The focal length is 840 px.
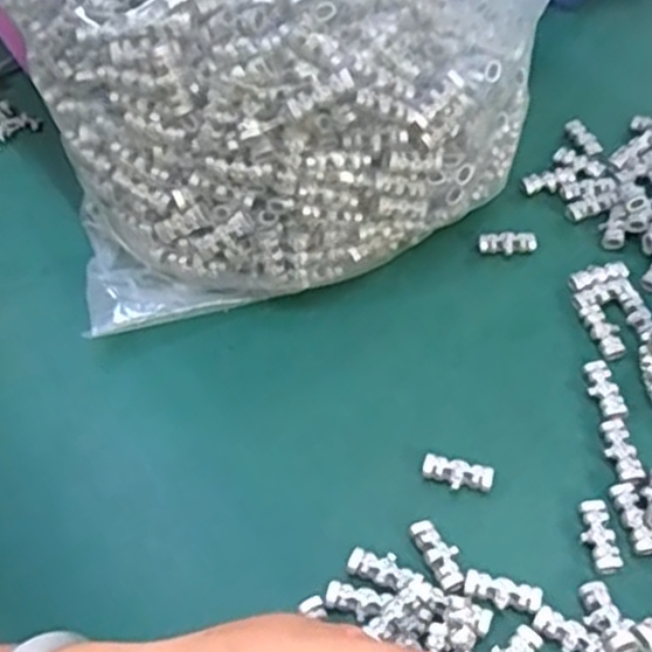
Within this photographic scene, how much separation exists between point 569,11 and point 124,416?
41.6cm

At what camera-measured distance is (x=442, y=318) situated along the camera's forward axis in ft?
1.39

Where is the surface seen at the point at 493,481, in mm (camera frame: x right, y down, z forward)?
(73, 68, 362)

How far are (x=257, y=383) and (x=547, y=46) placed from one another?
32.0cm

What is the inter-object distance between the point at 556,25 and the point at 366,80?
10.60 inches

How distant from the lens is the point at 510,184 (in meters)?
0.47

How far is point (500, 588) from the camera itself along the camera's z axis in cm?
32.5

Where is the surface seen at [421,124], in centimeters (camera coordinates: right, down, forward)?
(4.3, -9.0, 37.7)

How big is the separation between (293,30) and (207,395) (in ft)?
0.54

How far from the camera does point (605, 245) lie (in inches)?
17.43

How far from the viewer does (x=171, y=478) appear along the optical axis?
1.212ft

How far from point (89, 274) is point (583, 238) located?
0.844 ft

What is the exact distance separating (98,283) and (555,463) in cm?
23.1

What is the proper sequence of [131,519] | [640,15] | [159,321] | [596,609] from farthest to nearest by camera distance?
1. [640,15]
2. [159,321]
3. [131,519]
4. [596,609]

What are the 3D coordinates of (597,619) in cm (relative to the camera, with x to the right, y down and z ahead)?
(10.2, 11.1, 31.3)

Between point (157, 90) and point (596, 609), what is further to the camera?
point (157, 90)

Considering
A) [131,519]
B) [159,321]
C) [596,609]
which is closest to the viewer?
[596,609]

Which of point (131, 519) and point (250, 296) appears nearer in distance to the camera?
point (131, 519)

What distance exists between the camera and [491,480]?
1.165 ft

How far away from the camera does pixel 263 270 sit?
16.02 inches

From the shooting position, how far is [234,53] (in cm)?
35.6

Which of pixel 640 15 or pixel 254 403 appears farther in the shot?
pixel 640 15

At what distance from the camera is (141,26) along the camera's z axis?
36.1 centimetres
